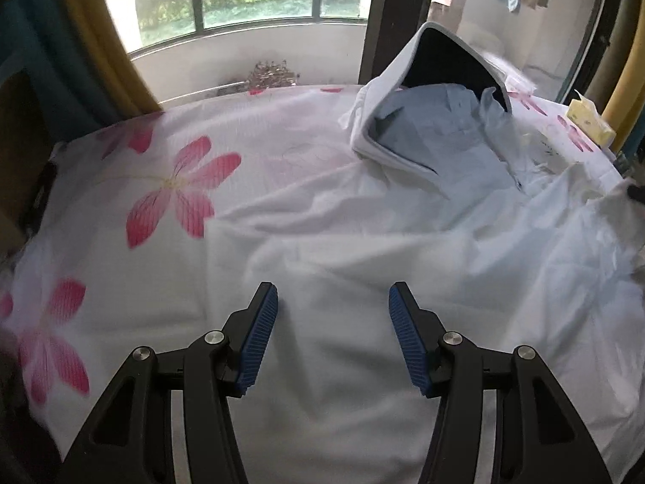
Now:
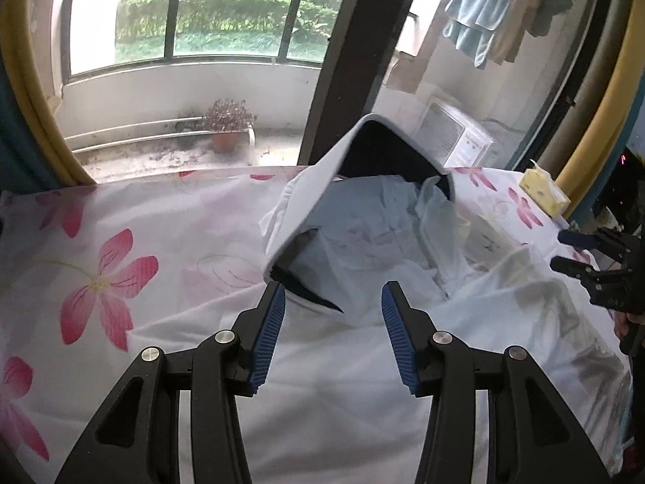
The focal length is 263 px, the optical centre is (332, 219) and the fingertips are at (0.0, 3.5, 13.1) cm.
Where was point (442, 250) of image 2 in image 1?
[508, 148]
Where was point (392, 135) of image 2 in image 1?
[452, 43]
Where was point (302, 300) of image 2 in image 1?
[396, 163]
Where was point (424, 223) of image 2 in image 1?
[488, 128]
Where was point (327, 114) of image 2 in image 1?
[383, 41]
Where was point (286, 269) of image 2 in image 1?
[375, 141]
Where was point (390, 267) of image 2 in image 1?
[466, 150]
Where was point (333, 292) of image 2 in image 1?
[424, 158]
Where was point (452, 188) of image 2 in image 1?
[508, 102]
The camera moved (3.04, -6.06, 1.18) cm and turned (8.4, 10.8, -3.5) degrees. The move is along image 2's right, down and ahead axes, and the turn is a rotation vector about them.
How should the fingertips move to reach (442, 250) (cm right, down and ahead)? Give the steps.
Match in image 1: (508, 148)
Lens distortion: too large to triangulate
Depth by eye ~ 25.6 cm
Right of the camera ~ 11.4 cm
Down from the camera ~ 3.2 cm
Offset = (right, down, depth) - fingertips = (11.4, 3.2, 25.6) - (0.0, 3.5, 13.1) = (11.4, -0.3, 12.5) cm
Would the fingertips close on that exact spot? no
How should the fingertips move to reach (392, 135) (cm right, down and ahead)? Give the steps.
Match in image 1: (452, 43)
Lens distortion: too large to triangulate
Depth by eye ~ 22.7 cm
Right of the camera ~ 5.5 cm
Down from the camera ~ -7.6 cm
Offset = (right, down, depth) - fingertips = (5.5, -7.6, 22.7) - (0.0, 3.5, 13.1) = (5.5, -11.1, 9.6) cm
Would the fingertips close on that exact spot? no
